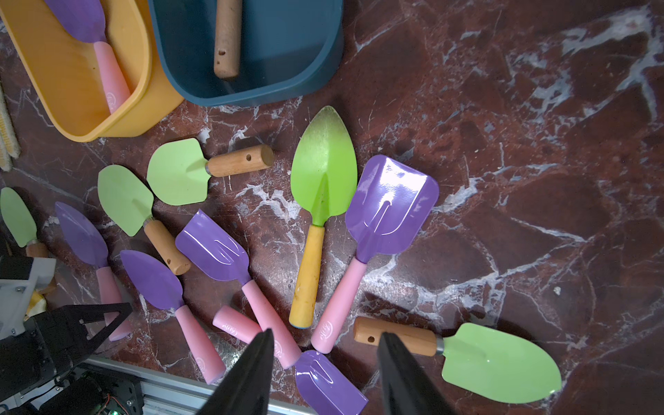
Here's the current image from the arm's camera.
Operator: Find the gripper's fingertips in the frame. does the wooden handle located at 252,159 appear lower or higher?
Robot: Higher.
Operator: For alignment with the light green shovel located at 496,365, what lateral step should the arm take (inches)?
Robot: 6.7 in to the right.
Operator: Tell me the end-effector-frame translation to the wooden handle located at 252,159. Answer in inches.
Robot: 2.9 in to the left, 1.0 in up and 6.5 in forward.
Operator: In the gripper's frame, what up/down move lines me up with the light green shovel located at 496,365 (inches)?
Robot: 5.7 in down.
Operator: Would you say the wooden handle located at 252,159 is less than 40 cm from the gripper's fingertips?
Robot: Yes.
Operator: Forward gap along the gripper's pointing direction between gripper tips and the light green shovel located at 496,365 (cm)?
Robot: Approximately 8.1 cm.
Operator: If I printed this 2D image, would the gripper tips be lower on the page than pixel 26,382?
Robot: No.
